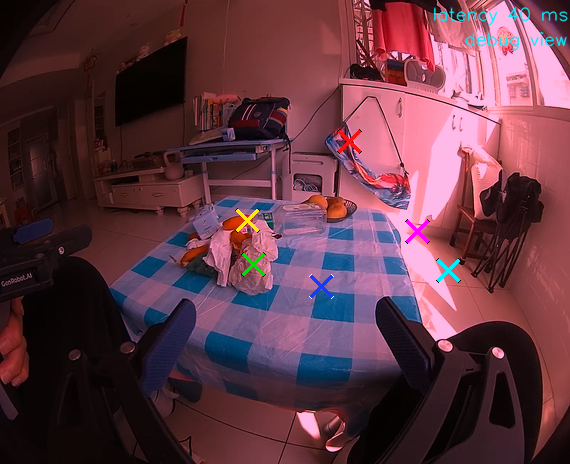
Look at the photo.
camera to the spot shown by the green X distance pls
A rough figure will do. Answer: ~286 millimetres
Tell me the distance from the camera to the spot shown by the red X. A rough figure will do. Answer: ~1186 millimetres
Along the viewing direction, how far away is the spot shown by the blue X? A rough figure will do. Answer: ~318 millimetres
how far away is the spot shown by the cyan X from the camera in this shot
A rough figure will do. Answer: ~989 millimetres
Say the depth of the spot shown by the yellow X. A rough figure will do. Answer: ~410 millimetres
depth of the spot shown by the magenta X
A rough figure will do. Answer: ~1361 millimetres
